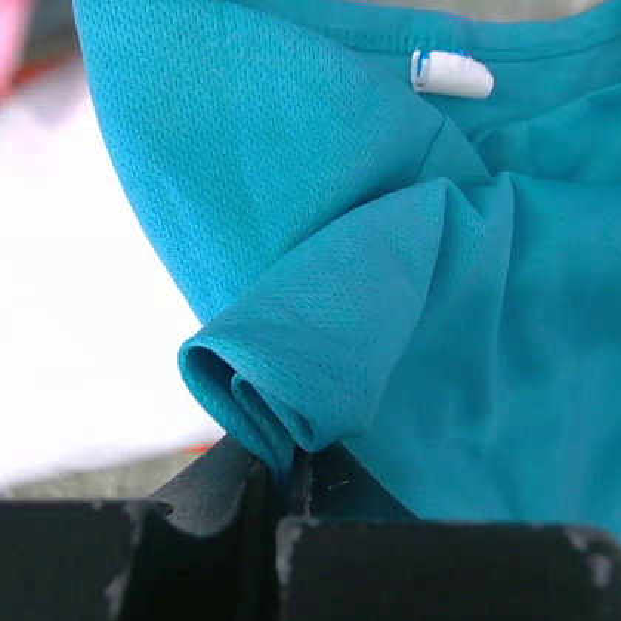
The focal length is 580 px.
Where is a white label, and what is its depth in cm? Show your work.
Location: (439, 73)
Edges: (411, 69), (492, 78)
Apparent size = sqrt((492 - 411)**2 + (78 - 69)**2) = 81 px
True size ~ 3.0 cm
Depth = focal length * true size / apparent size = 580 * 3.0 / 81 = 21.5 cm
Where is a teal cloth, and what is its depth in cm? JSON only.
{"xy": [494, 293], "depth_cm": 17.0}
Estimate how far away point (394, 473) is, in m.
0.154
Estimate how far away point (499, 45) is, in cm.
21.4
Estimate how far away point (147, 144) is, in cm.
13.3
